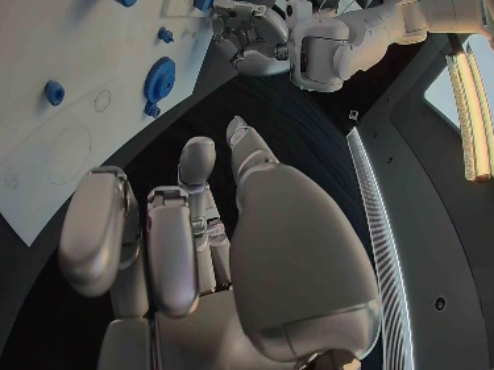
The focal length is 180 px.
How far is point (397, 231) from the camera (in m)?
1.236
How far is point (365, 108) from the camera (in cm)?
229.3
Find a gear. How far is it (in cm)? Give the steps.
Pixel: (158, 82)
Edge pixels: (145, 111), (171, 59)
Apparent size = sqrt((171 - 145)^2 + (111 - 59)^2) = 58 px
Physical size: about 7.7 cm
Distance from the camera = focal length * physical size / apparent size = 180 * 7.7 / 58 = 23.9 cm
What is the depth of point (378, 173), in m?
1.714
